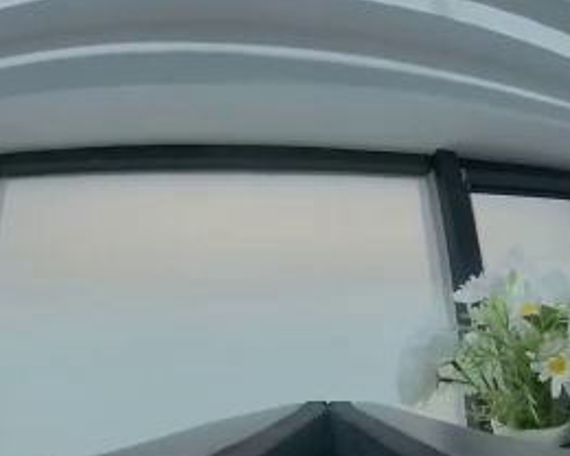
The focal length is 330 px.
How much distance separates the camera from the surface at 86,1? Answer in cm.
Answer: Around 73.9 cm.
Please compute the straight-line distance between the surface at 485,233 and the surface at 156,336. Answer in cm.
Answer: Around 113.0 cm.
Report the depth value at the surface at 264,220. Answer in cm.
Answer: Around 102.8 cm.
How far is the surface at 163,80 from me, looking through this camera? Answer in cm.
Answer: Around 78.3 cm.
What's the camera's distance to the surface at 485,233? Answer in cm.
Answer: Around 105.9 cm.
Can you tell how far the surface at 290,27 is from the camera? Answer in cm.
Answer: Around 87.3 cm.
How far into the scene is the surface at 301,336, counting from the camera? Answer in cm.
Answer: Around 92.4 cm.
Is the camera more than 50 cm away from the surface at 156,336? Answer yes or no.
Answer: Yes.
